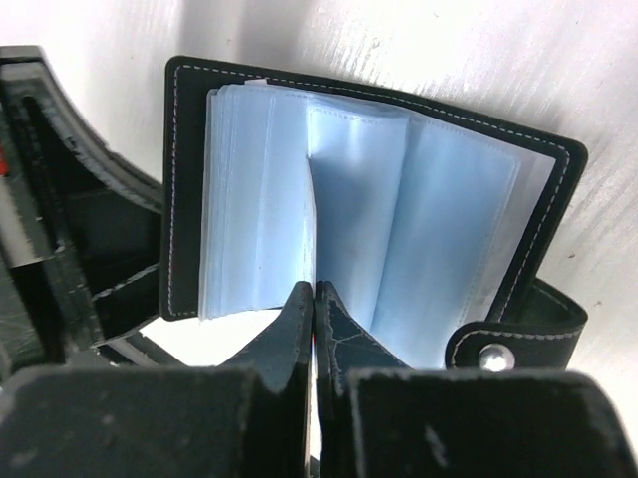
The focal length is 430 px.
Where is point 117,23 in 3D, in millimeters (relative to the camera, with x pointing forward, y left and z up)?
(208, 98, 105)

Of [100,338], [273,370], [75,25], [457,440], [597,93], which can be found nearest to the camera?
[457,440]

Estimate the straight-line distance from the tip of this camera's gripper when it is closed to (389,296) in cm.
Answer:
5.2

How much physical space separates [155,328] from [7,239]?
6.30 inches

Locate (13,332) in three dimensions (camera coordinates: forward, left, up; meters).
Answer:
(0.130, 0.093, -0.028)

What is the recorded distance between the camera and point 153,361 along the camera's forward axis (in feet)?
0.924

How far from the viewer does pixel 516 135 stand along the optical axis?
0.476 feet

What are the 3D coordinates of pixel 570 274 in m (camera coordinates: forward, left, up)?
(0.160, -0.094, -0.013)

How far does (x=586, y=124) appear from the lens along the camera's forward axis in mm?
144

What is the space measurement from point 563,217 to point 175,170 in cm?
14.0

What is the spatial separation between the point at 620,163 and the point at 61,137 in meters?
0.176

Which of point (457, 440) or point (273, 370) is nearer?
point (457, 440)

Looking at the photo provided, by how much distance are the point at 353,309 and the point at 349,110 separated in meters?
0.083

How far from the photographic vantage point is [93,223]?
0.150m

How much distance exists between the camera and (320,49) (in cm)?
17.2

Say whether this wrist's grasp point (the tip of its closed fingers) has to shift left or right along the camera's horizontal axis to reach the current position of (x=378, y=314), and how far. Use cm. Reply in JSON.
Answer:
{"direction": "right", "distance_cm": 2.9}

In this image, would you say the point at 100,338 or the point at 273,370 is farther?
the point at 100,338

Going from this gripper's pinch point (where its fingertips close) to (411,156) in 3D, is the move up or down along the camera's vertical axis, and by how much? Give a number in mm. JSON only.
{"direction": "up", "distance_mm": 49}

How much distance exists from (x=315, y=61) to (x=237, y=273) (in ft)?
0.302

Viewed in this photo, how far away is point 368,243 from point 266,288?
0.151ft

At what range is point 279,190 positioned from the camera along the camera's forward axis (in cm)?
16.5

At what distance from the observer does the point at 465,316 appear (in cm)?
17.1

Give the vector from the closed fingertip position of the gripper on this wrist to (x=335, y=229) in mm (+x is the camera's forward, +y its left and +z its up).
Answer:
(20, -8, 21)

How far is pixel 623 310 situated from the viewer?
0.513ft

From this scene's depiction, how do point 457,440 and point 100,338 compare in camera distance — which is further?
point 100,338

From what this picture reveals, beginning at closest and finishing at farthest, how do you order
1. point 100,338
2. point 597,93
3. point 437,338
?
point 597,93, point 100,338, point 437,338

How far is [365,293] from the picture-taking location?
7.32 inches
